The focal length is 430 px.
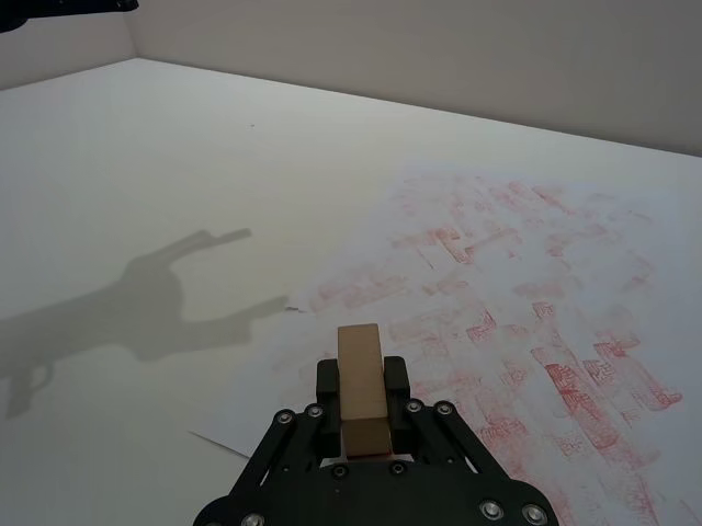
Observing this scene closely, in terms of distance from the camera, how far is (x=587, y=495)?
15.7 cm

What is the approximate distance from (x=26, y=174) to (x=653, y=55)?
0.562 meters

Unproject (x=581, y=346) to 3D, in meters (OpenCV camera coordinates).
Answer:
(0.114, 0.042, 0.214)

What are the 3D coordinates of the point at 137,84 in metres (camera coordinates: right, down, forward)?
(-0.290, -0.240, 0.575)

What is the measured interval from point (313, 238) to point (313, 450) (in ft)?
0.575

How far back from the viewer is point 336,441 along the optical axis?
14.4 cm

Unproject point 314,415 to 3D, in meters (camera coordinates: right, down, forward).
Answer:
(-0.013, 0.051, 0.144)

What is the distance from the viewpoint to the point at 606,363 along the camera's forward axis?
20.6cm

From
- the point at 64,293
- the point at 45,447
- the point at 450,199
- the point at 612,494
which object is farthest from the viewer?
the point at 450,199

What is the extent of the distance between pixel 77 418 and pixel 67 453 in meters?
0.017

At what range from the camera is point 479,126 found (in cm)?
43.3

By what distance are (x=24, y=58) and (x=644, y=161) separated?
0.794 m

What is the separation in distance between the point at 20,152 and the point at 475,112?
46.9 centimetres

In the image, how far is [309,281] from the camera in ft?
0.845

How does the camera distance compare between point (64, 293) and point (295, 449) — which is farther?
point (64, 293)

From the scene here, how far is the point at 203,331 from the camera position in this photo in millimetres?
228

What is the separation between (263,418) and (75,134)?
420 mm

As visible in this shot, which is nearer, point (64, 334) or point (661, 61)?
point (64, 334)

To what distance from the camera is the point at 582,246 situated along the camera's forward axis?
10.91 inches

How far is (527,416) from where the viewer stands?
0.602ft

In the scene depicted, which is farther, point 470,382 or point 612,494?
point 470,382

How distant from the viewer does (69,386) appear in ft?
0.665

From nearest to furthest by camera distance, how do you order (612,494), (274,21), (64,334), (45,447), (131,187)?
1. (612,494)
2. (45,447)
3. (64,334)
4. (131,187)
5. (274,21)
